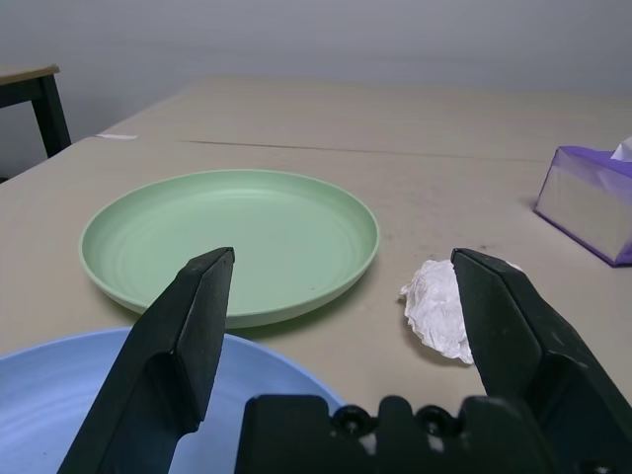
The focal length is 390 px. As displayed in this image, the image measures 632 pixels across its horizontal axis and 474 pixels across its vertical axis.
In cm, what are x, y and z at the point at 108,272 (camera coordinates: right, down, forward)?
(-13.3, 2.3, 24.6)

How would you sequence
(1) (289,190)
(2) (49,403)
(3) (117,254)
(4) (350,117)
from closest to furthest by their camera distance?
(2) (49,403) → (3) (117,254) → (1) (289,190) → (4) (350,117)

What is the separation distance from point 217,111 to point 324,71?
0.630 m

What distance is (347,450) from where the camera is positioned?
5.6 cm

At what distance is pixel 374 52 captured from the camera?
3.750 ft

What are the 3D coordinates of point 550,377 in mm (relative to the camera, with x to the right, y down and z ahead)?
(48, 29, 78)

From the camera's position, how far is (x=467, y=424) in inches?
2.36

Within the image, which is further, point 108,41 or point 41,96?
point 108,41

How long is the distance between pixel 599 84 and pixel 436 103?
2.045 feet

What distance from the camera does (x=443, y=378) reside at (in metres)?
0.188

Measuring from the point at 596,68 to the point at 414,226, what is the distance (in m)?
1.113

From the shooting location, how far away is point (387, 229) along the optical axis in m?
0.320

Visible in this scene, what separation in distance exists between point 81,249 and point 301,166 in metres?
0.263

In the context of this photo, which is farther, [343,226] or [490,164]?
[490,164]

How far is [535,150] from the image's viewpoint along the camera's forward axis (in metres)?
0.536

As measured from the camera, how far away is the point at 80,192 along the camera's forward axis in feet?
1.180

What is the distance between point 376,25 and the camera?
3.633 ft

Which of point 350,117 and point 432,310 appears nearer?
point 432,310

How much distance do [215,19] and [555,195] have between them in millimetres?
1177

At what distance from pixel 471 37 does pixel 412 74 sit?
0.182 m

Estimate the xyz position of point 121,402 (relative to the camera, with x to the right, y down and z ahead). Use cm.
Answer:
(-3.3, 2.8, 6.5)

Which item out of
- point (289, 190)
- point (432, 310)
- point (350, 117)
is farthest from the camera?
point (350, 117)

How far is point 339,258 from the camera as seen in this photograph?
0.264m
